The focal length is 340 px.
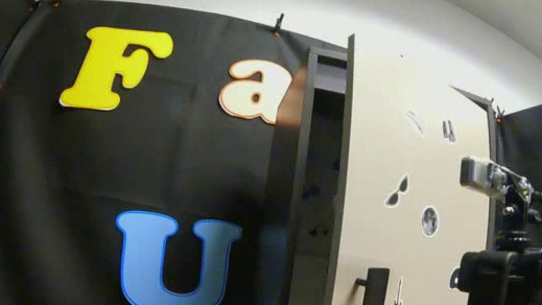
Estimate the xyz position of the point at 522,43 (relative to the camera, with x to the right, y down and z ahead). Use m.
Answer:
(1.839, -1.047, 1.870)

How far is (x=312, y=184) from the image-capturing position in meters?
0.80

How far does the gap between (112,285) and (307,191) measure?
570 millimetres

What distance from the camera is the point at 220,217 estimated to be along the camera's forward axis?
2.797 feet

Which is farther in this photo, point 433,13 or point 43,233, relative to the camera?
point 433,13

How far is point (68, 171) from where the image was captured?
76.7cm

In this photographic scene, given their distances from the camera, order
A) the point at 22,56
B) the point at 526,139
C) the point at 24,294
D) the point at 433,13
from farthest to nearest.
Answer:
the point at 433,13, the point at 526,139, the point at 22,56, the point at 24,294

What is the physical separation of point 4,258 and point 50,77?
0.59m

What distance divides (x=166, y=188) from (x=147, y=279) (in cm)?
27.3

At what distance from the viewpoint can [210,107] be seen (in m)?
0.94

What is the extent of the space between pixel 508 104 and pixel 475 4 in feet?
2.75

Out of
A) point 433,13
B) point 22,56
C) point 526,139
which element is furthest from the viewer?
point 433,13

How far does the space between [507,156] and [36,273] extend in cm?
183.4

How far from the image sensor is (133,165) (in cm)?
82.7

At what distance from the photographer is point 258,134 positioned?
0.95 meters

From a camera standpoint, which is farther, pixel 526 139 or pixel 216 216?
pixel 526 139

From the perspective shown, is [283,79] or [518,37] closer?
[283,79]

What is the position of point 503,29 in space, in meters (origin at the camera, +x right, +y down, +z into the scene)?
(1.623, -1.100, 1.832)

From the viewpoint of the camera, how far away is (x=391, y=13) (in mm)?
1454

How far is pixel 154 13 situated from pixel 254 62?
1.303ft

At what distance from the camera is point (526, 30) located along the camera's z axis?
1.72 metres

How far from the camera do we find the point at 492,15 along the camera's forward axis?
1744 mm

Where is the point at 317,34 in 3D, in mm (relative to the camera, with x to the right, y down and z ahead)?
(177, -529, 1233)
